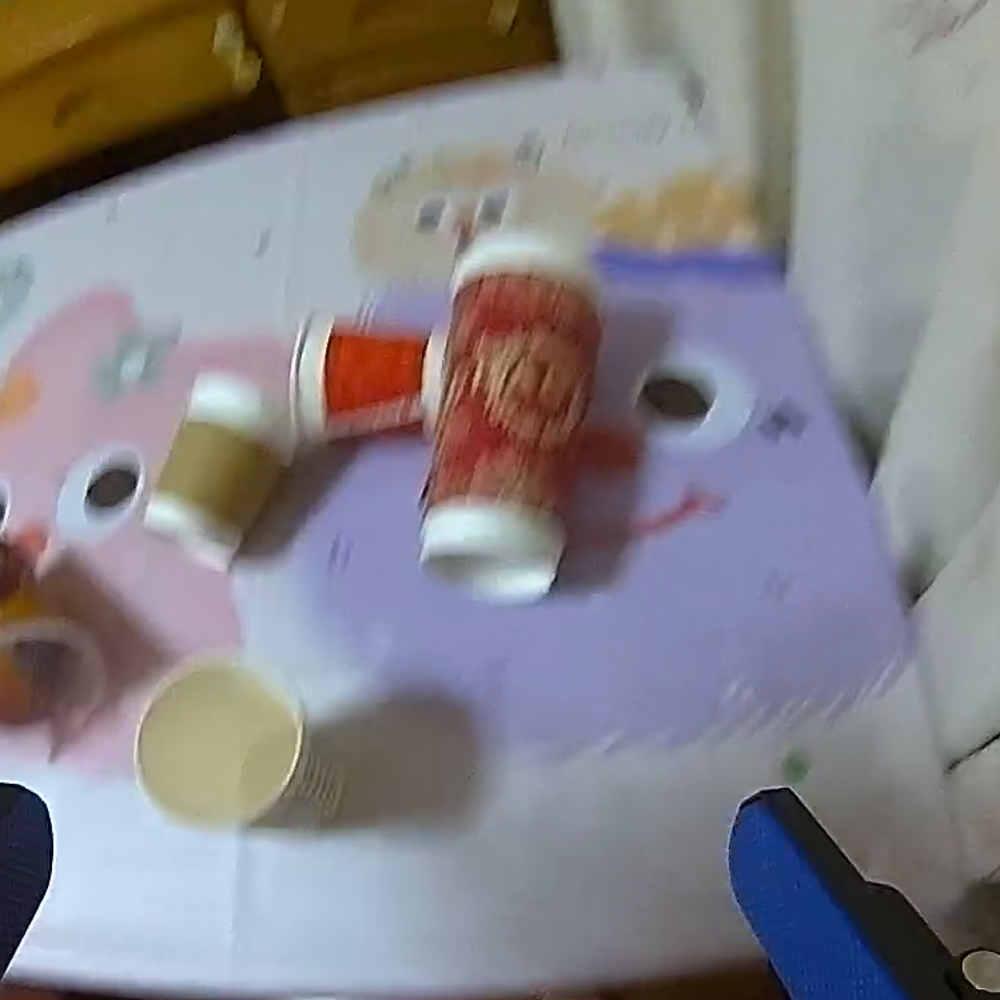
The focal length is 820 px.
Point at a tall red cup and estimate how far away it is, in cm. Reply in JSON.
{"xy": [524, 337], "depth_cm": 38.4}
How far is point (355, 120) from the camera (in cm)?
64.9
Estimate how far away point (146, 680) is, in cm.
44.7
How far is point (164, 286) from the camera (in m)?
0.607
